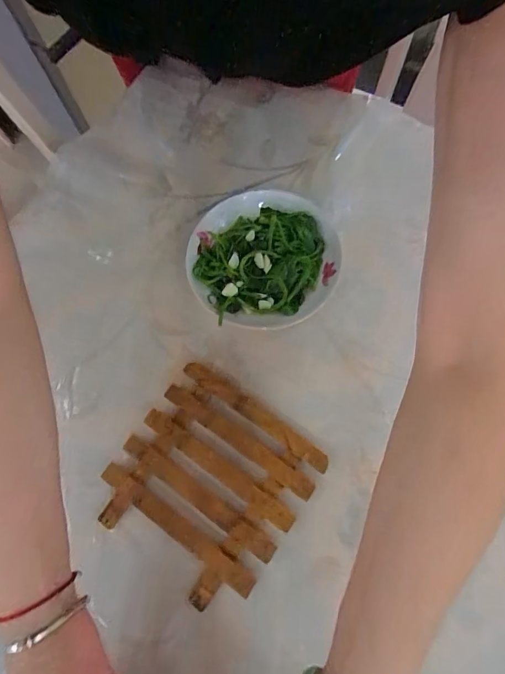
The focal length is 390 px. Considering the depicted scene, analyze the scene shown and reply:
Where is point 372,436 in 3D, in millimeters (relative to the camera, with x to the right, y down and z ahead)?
(121, 101, 397)

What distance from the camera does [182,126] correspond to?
0.537 m

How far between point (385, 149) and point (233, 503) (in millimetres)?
468

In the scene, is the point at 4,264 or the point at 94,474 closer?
the point at 4,264

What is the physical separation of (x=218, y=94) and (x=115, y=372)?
411 millimetres

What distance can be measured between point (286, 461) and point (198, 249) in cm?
25.1

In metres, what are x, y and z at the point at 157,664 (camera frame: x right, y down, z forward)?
(-0.083, 0.286, 0.341)

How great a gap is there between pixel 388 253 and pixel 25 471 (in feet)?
1.389

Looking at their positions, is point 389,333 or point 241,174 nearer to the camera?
point 389,333

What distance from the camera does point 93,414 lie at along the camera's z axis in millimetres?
417

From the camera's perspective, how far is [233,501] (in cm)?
37.5

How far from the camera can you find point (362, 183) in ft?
1.633

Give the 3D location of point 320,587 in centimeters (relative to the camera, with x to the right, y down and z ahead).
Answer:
(6.2, 22.9, 35.8)

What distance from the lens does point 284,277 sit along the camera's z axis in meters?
0.421

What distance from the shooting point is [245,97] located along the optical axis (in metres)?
0.551

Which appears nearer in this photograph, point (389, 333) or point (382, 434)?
point (382, 434)

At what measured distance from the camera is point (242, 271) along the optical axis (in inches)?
16.76

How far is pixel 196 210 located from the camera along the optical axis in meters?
0.490

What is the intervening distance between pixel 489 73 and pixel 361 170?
0.354 meters

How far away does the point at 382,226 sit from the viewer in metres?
0.479

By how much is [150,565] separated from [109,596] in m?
0.043

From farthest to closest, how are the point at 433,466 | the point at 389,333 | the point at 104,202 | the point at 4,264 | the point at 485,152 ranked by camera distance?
the point at 104,202, the point at 389,333, the point at 4,264, the point at 433,466, the point at 485,152

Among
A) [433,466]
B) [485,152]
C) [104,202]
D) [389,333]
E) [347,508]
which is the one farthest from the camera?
[104,202]
